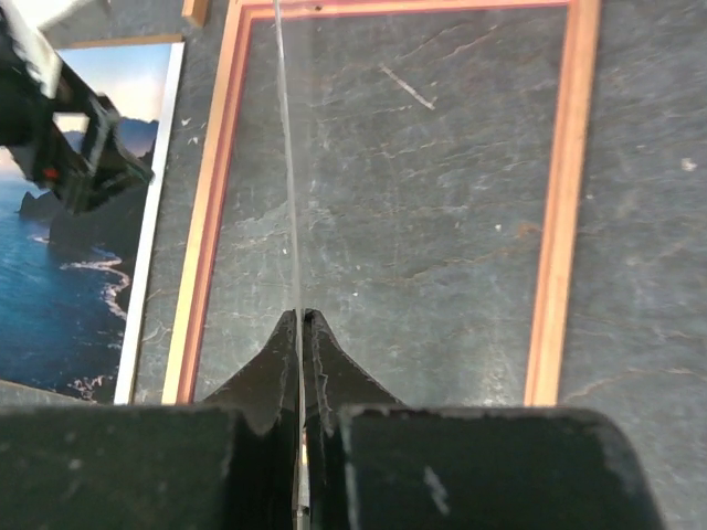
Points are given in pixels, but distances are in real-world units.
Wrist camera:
Estimate the distance that separates the spot at (577, 327) and the spot at (568, 72). -> Roughly 21 cm.
In this picture, how far from the camera is the spot at (568, 72)? -> Roughly 41 cm.
Can you tell me whether the spot at (191, 304) or the spot at (577, 327) is closer to the camera? -> The spot at (577, 327).
In terms of distance to the camera, which is greater: the spot at (222, 255) or the spot at (632, 181)? -> The spot at (222, 255).
